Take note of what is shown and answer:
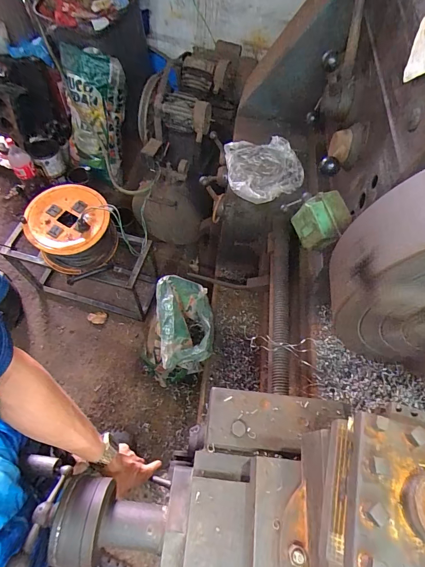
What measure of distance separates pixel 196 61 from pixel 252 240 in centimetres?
69.6

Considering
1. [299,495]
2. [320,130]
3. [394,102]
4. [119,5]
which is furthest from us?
[119,5]

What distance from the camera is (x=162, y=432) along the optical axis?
4.337 ft

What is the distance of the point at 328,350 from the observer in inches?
30.37

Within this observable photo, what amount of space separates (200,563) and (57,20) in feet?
5.950

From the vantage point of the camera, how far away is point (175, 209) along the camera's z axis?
4.345 feet

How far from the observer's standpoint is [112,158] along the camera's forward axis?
66.02 inches

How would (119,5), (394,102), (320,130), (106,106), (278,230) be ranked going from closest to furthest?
(394,102) < (320,130) < (278,230) < (119,5) < (106,106)

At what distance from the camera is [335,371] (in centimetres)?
74.9

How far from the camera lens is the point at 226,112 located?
58.48 inches

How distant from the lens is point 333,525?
1.170ft

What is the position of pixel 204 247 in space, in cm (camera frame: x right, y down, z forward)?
(-4.0, -16.7, 159.2)

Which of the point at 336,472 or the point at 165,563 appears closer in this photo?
the point at 336,472

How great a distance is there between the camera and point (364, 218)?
448mm

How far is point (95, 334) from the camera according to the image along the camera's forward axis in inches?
58.73

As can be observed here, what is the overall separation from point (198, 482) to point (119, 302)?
113.2 cm

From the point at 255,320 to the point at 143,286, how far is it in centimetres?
67.3

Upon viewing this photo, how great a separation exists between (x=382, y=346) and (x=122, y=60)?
154.8 centimetres

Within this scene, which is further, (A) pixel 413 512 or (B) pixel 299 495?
(B) pixel 299 495

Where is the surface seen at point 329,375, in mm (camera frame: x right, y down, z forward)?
(257, 201, 748)

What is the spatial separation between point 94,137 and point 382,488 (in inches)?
68.19

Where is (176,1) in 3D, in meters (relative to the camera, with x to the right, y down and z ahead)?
(-0.157, -1.234, 1.495)

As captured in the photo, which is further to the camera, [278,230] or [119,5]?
[119,5]
